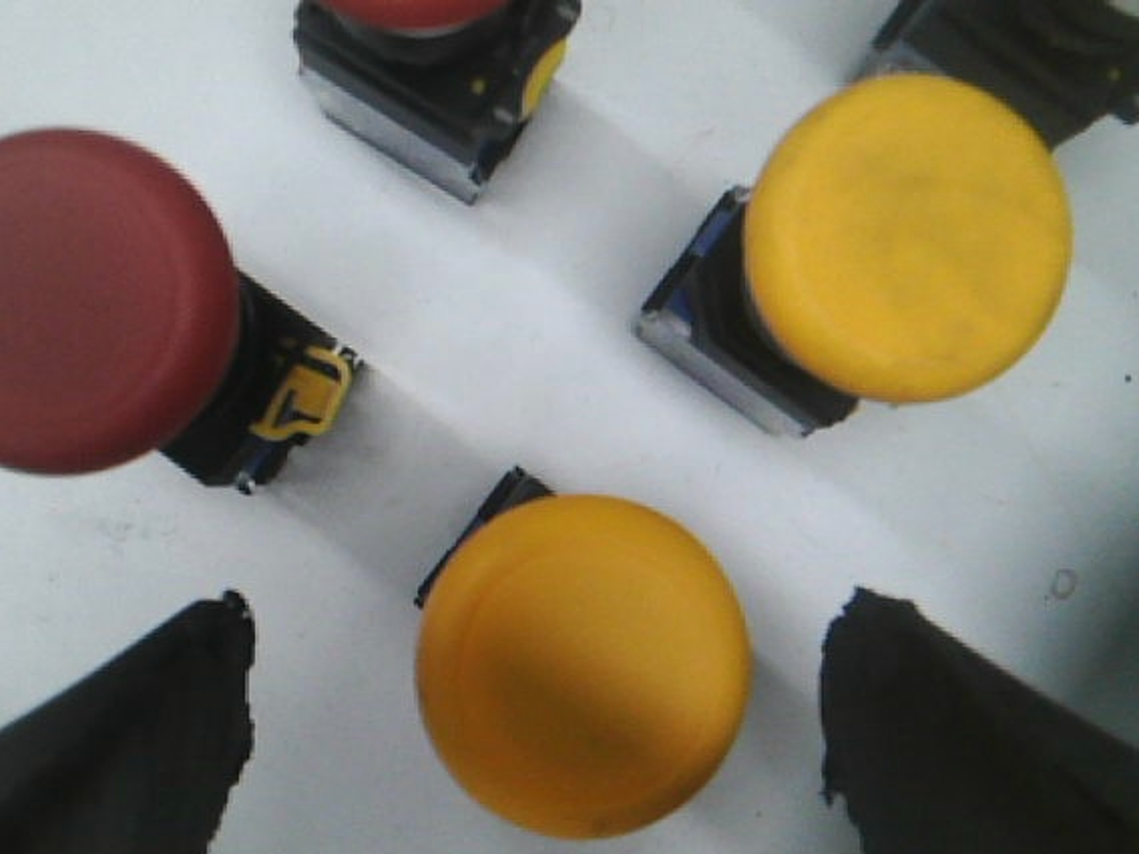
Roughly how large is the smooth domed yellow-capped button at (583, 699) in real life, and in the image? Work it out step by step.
True size ≈ 3.8 cm
Edge pixels: (583, 497), (583, 836)
Size in pixels = 836 − 497 = 339 px
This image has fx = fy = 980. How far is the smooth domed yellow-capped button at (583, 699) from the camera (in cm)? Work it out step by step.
Distance = focal length × true size / size in pixels = 980 × 3.8 / 339 = 11.0 cm
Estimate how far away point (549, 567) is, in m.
0.110
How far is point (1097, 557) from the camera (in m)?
0.191
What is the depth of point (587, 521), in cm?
11.2
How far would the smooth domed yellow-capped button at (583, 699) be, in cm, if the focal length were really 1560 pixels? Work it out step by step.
Distance = focal length × true size / size in pixels = 1560 × 3.8 / 339 = 17.5 cm
